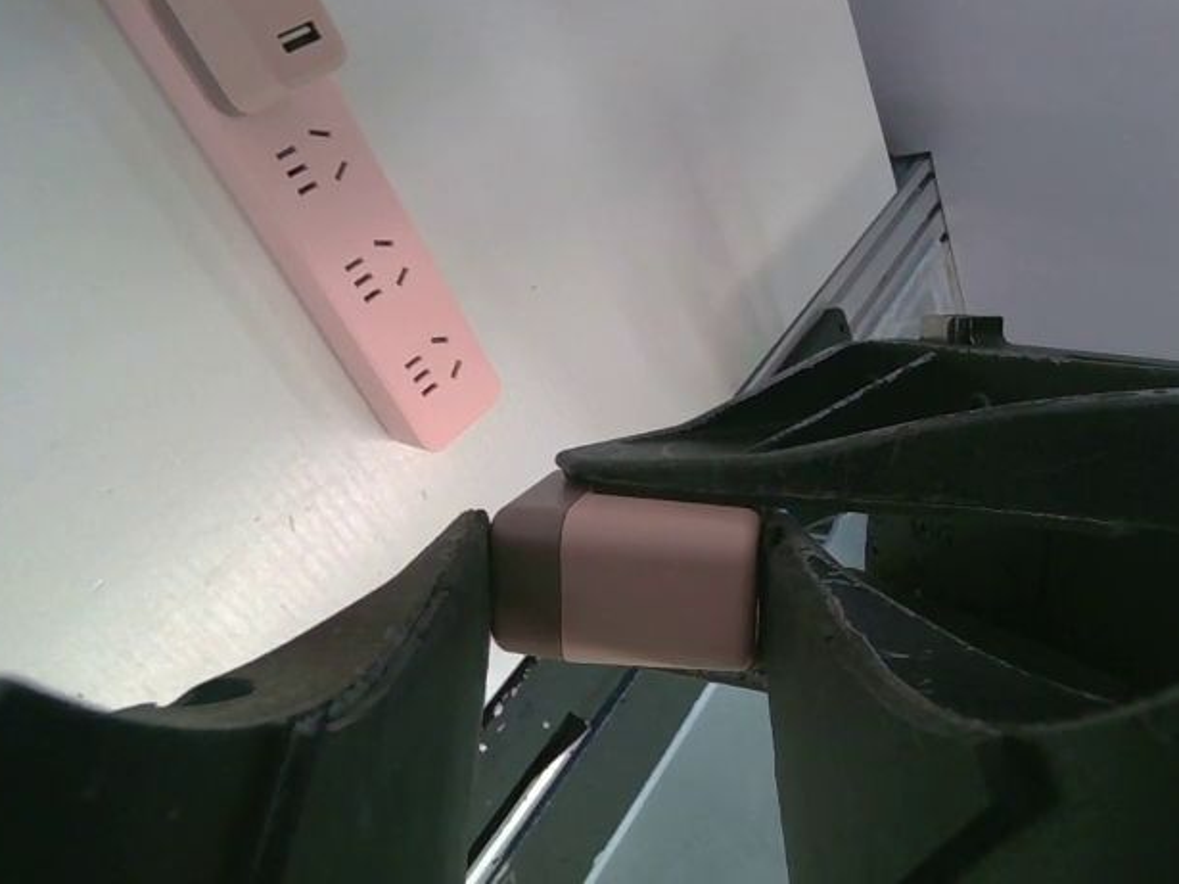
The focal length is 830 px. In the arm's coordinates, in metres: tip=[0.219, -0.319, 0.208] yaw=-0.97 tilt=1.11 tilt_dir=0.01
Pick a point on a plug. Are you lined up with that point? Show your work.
Plug: pixel (263, 41)
Going straight down, the gripper lands at: (627, 525)
Error right in the picture ~ -0.009 m
Error up in the picture ~ 0.120 m
Picture right, in the arm's axes = (cos(yaw), sin(yaw)) = (cos(-0.97), sin(-0.97)) = (0.565, -0.825)
Picture up, in the arm's axes = (-sin(yaw), cos(yaw)) = (0.825, 0.565)
Move = error right * picture right + error up * picture up = -0.009 * (0.565, -0.825) + 0.120 * (0.825, 0.565) = (0.094, 0.075) m
Goal = tip + move = (0.219, -0.319) + (0.094, 0.075) = (0.313, -0.244) m
Length of the move = sqrt(0.094**2 + 0.075**2) = 0.120 m
Lined up (within 0.02 m)? 0.120 >= 0.02, so no
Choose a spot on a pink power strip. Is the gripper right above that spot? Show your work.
Pink power strip: pixel (296, 165)
Going straight down, the gripper lands at: (627, 525)
Error right in the picture ~ 0.022 m (measured parallel to the ground, though from here the point appears left of the landing spot)
Error up in the picture ~ 0.100 m
Picture right, in the arm's axes = (cos(yaw), sin(yaw)) = (cos(-0.97), sin(-0.97)) = (0.565, -0.825)
Picture up, in the arm's axes = (-sin(yaw), cos(yaw)) = (0.825, 0.565)
Move = error right * picture right + error up * picture up = 0.022 * (0.565, -0.825) + 0.100 * (0.825, 0.565) = (0.095, 0.038) m
Goal = tip + move = (0.219, -0.319) + (0.095, 0.038) = (0.314, -0.281) m
Length of the move = sqrt(0.095**2 + 0.038**2) = 0.102 m
Lined up (within 0.02 m)? 0.102 >= 0.02, so no
